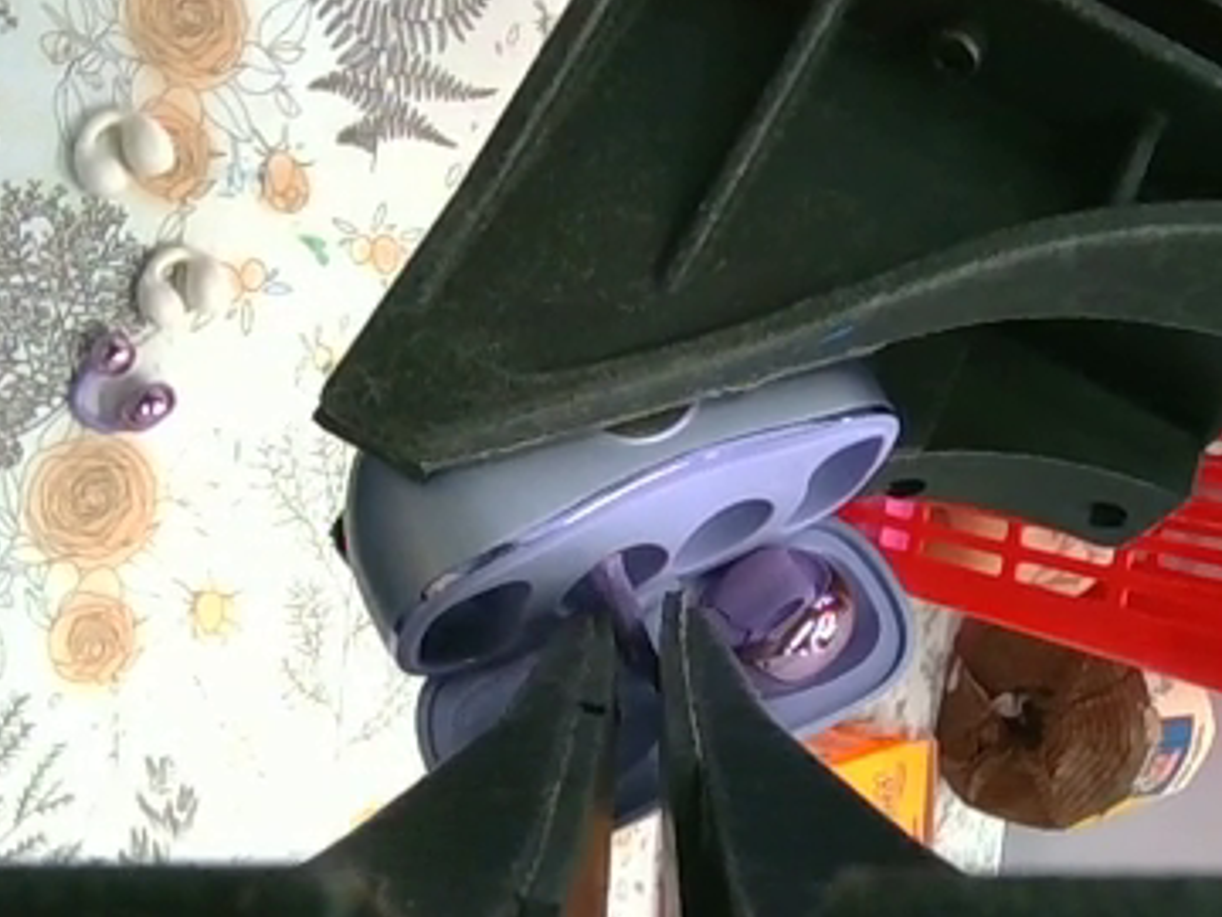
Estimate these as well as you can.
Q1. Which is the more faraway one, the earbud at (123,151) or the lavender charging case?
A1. the earbud

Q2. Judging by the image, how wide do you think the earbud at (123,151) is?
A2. about 3 centimeters

